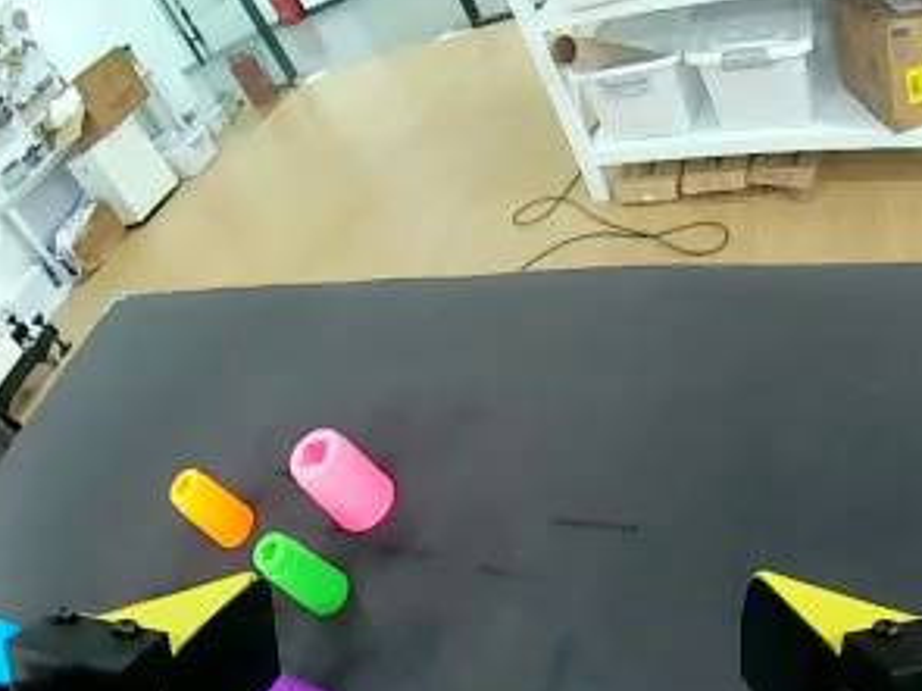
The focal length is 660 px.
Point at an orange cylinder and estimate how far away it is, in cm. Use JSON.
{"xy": [201, 498], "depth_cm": 37.1}
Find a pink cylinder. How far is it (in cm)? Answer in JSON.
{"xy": [326, 461], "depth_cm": 33.8}
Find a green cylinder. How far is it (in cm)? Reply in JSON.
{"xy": [304, 576], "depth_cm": 31.6}
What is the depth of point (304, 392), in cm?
48.2
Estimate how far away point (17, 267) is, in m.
3.310
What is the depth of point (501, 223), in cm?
189.5
